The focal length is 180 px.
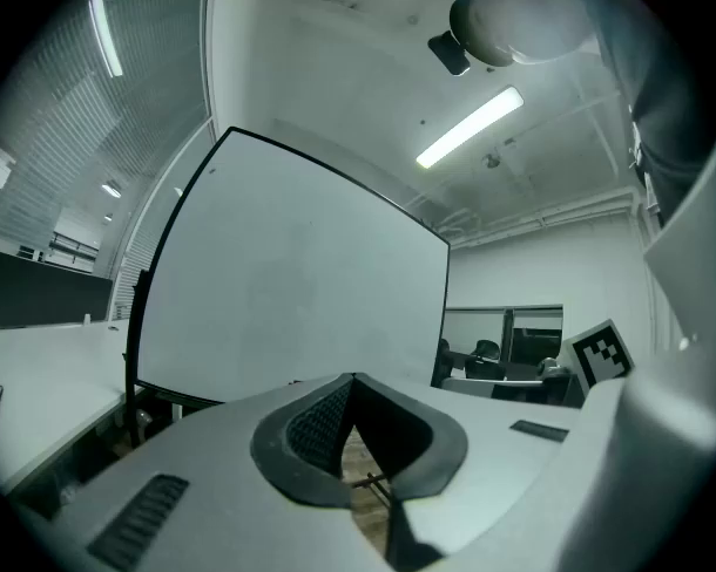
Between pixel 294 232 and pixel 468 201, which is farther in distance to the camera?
pixel 468 201

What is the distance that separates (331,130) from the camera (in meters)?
1.93

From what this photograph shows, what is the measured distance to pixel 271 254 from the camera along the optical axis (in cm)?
47.1

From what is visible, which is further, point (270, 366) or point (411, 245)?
point (411, 245)

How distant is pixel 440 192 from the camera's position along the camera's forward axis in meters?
2.39

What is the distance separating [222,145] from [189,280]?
43.7 centimetres

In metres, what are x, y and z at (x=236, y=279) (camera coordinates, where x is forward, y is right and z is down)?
(0.419, -0.324, -0.018)

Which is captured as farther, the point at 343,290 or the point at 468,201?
the point at 468,201

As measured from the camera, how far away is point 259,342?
438mm

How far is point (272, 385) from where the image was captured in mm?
441

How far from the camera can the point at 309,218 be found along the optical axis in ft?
1.75

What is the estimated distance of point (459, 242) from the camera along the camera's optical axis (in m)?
2.75

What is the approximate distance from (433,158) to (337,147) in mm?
1432

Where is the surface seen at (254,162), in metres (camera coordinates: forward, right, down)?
(0.446, -0.327, -0.394)

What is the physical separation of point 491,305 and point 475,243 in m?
1.02

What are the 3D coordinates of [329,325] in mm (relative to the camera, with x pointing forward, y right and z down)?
(543, -90, 124)

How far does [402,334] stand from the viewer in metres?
0.69

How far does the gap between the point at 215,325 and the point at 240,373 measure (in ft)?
0.48

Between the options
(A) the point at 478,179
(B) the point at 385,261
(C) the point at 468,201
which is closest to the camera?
(B) the point at 385,261

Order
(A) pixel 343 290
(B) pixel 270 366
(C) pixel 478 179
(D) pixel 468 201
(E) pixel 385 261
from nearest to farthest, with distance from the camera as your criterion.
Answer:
(B) pixel 270 366
(A) pixel 343 290
(E) pixel 385 261
(C) pixel 478 179
(D) pixel 468 201

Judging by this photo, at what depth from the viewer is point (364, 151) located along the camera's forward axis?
215.6 cm

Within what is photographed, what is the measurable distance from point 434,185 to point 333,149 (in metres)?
1.56

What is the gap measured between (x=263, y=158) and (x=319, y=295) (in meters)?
0.49
